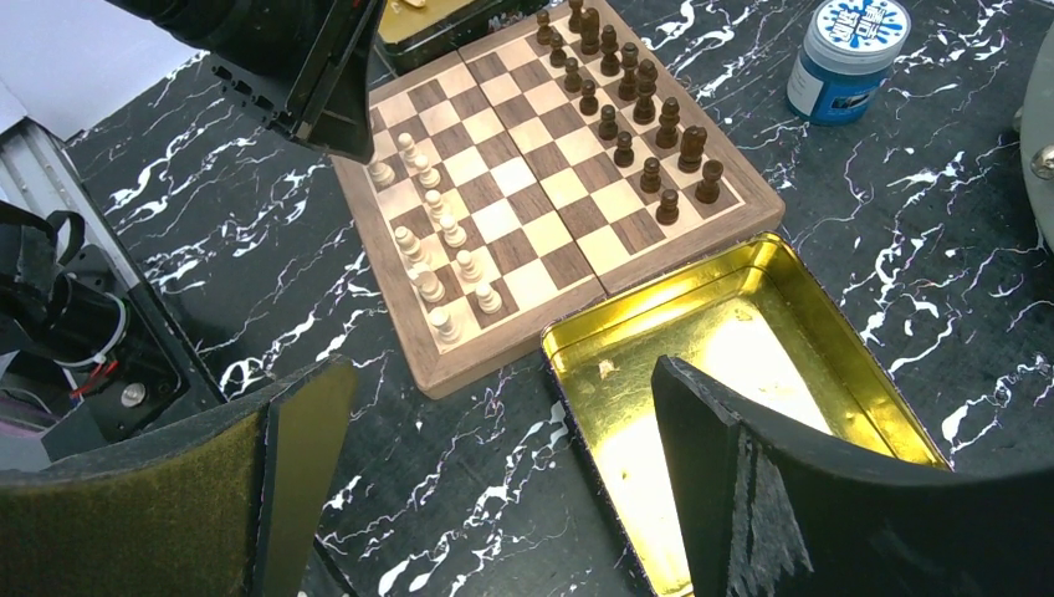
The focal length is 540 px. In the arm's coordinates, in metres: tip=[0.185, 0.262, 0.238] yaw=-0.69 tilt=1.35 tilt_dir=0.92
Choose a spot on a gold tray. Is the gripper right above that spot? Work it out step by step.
Gold tray: pixel (741, 314)
Spot straight below the gripper: (575, 486)
Error right in the picture ≈ 0.121 m
Error up in the picture ≈ 0.109 m
Picture right, in the arm's axes = (cos(yaw), sin(yaw)) = (cos(-0.69), sin(-0.69)) = (0.771, -0.637)
Picture up, in the arm's axes = (-sin(yaw), cos(yaw)) = (0.637, 0.771)
Move = error right × picture right + error up × picture up = 0.121 × (0.771, -0.637) + 0.109 × (0.637, 0.771) = (0.163, 0.007) m
New position = tip + move = (0.185, 0.262) + (0.163, 0.007) = (0.348, 0.269) m
Distance to move = √(0.163² + 0.007²) = 0.163 m
Lined up (within 0.02 m)? 0.163 ≥ 0.02, so no
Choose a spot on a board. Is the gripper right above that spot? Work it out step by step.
Board: pixel (568, 243)
Spot straight below the gripper: (575, 486)
Error right in the picture ≈ 0.007 m
Error up in the picture ≈ 0.165 m
Picture right, in the arm's axes = (cos(yaw), sin(yaw)) = (cos(-0.69), sin(-0.69)) = (0.771, -0.637)
Picture up, in the arm's axes = (-sin(yaw), cos(yaw)) = (0.637, 0.771)
Move = error right × picture right + error up × picture up = 0.007 × (0.771, -0.637) + 0.165 × (0.637, 0.771) = (0.111, 0.123) m
New position = tip + move = (0.185, 0.262) + (0.111, 0.123) = (0.296, 0.385) m
Distance to move = √(0.111² + 0.123²) = 0.166 m
Lined up (within 0.02 m)? 0.166 ≥ 0.02, so no
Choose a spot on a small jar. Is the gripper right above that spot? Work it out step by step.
Small jar: pixel (858, 27)
Spot straight below the gripper: (575, 486)
Error right in the picture ≈ 0.224 m
Error up in the picture ≈ 0.291 m
Picture right, in the arm's axes = (cos(yaw), sin(yaw)) = (cos(-0.69), sin(-0.69)) = (0.771, -0.637)
Picture up, in the arm's axes = (-sin(yaw), cos(yaw)) = (0.637, 0.771)
Move = error right × picture right + error up × picture up = 0.224 × (0.771, -0.637) + 0.291 × (0.637, 0.771) = (0.358, 0.082) m
New position = tip + move = (0.185, 0.262) + (0.358, 0.082) = (0.543, 0.344) m
Distance to move = √(0.358² + 0.082²) = 0.367 m
Lined up (within 0.02 m)? 0.367 ≥ 0.02, so no
